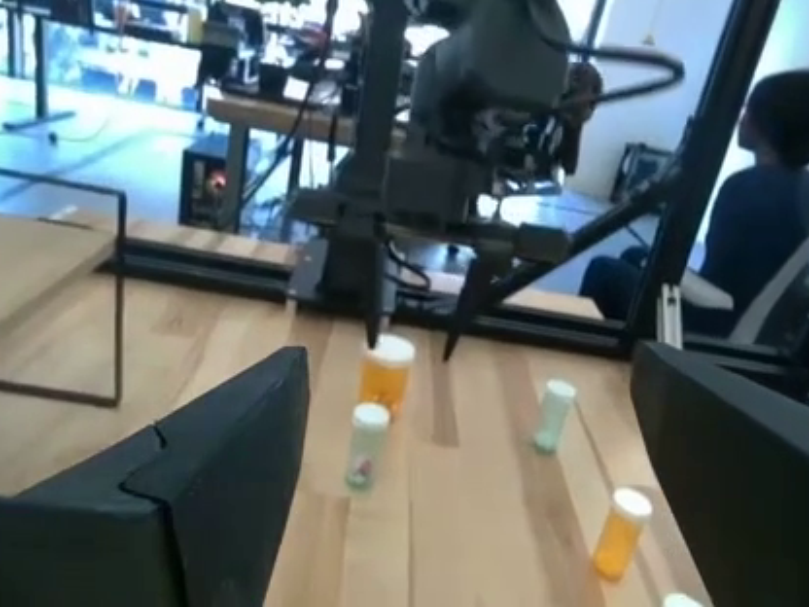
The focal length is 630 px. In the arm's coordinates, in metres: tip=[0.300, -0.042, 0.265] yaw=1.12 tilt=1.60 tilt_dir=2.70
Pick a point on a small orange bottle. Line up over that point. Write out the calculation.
Small orange bottle: pixel (391, 357)
Spot straight below the gripper: below the image
Offset right in the image: about 0.011 m
Offset up in the image: about 0.383 m
Image right, in the arm's axes = (cos(yaw), sin(yaw)) = (cos(1.12), sin(1.12)) = (0.436, 0.900)
Image up, in the arm's axes = (-sin(yaw), cos(yaw)) = (-0.900, 0.436)
Move = offset right * image right + offset up * image up = 0.011 * (0.436, 0.900) + 0.383 * (-0.900, 0.436) = (-0.340, 0.177) m
Goal = tip + move = (0.300, -0.042) + (-0.340, 0.177) = (-0.040, 0.135) m
Distance to move = sqrt((-0.340)^2 + 0.177^2) = 0.383 m
Already lined up (within 0.02 m)? 0.383 >= 0.02, so no
